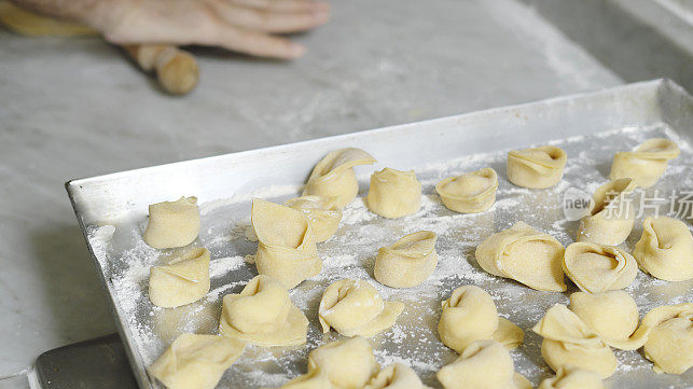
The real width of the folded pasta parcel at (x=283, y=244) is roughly 1.3 inches.
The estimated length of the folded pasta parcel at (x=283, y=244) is 1.9 inches.
